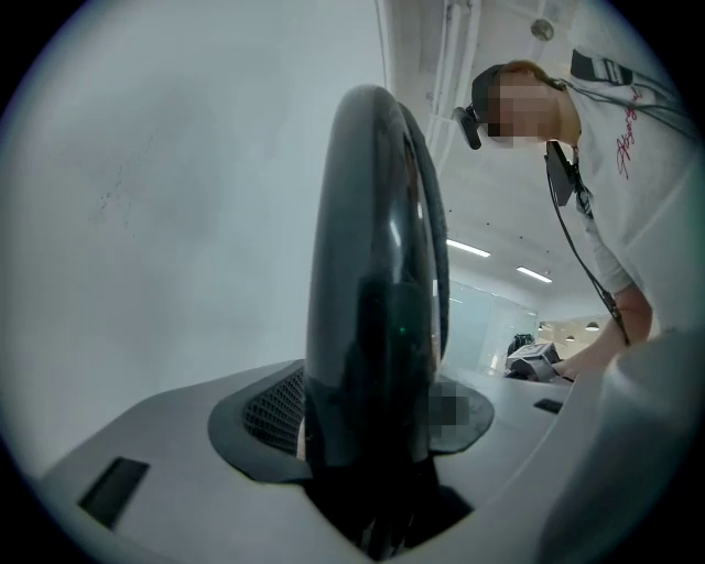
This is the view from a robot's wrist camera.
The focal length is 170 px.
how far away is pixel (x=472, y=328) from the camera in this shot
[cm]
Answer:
354.9 centimeters
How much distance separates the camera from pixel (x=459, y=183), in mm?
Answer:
2404 millimeters
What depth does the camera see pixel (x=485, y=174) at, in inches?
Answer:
78.6 inches
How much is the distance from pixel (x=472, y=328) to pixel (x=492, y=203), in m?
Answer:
2.936 meters
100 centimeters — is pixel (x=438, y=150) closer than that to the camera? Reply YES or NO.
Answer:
NO
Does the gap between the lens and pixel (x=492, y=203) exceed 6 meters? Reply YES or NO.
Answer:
NO
